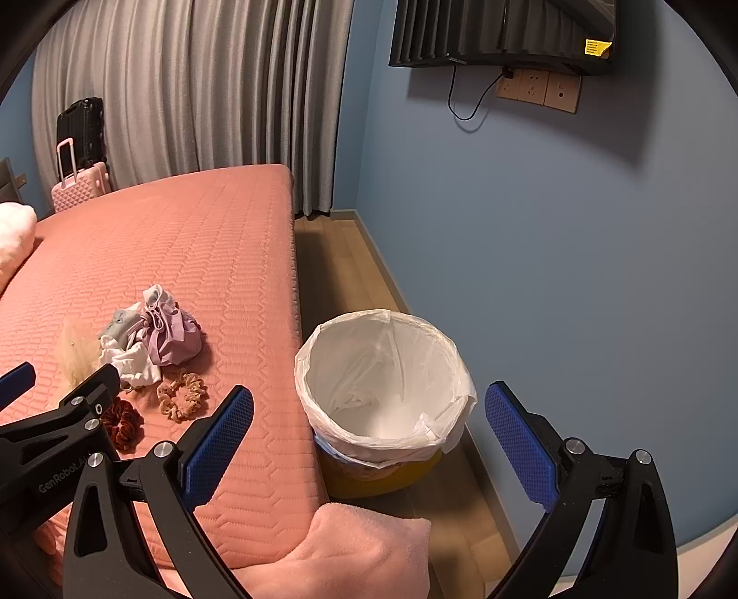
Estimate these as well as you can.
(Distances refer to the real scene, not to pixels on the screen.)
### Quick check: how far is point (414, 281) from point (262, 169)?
83.8 cm

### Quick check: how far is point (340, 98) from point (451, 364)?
165.5 cm

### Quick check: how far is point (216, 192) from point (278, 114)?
84.6 cm

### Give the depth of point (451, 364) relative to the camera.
41.6 cm

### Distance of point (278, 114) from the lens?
133.2 cm

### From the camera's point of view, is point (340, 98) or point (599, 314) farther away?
point (340, 98)

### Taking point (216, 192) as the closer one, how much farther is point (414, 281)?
24.8 cm

